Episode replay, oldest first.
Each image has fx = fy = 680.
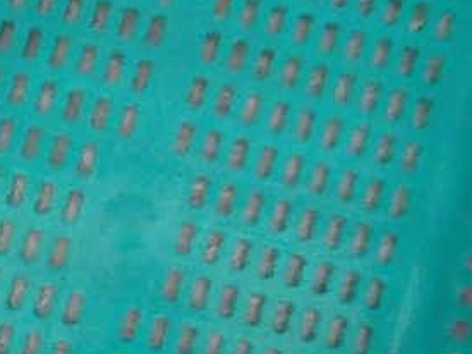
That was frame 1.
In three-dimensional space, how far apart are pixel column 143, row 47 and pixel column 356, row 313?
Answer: Approx. 10.7 cm
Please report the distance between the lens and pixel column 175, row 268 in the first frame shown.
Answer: Approx. 20.6 cm
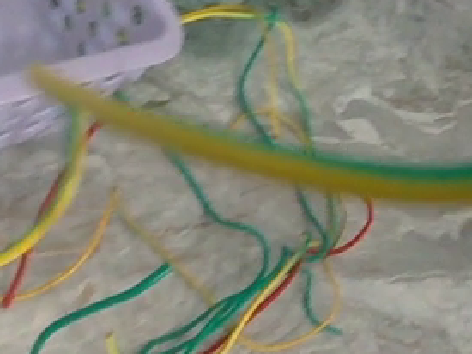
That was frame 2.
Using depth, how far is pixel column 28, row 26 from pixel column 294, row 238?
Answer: Approx. 18.3 cm
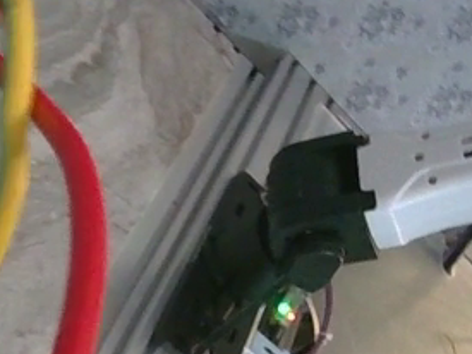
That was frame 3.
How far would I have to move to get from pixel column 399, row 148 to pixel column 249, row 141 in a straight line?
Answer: Approx. 22.5 cm
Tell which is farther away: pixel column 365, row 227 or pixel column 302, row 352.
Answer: Pixel column 302, row 352
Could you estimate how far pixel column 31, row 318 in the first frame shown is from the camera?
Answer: Approx. 19.6 cm
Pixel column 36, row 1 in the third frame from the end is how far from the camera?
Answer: Approx. 21.3 cm
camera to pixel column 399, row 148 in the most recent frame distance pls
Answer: Approx. 44.8 cm
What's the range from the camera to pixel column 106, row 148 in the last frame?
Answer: Approx. 52.0 cm
